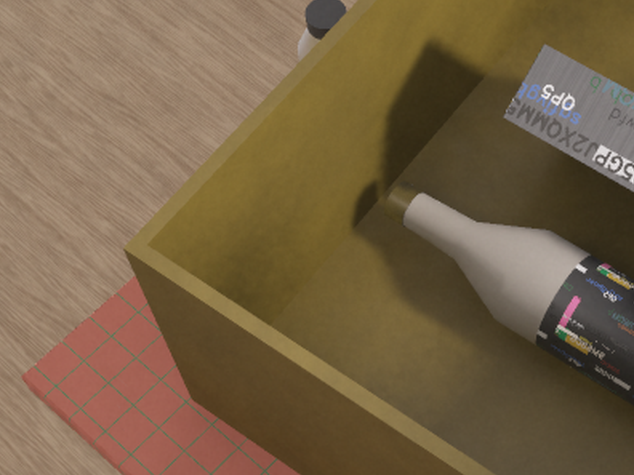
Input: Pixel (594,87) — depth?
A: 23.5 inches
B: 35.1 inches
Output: B
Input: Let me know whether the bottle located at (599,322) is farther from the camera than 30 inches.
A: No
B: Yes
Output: B
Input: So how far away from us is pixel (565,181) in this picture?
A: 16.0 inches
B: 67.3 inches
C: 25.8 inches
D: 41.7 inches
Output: D
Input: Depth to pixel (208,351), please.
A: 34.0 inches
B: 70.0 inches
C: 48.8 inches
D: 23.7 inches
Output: A
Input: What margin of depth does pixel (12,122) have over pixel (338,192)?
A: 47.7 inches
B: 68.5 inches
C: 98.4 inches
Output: A
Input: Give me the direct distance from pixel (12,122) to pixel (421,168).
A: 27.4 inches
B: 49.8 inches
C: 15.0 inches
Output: B
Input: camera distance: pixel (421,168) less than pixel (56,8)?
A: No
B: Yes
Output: B
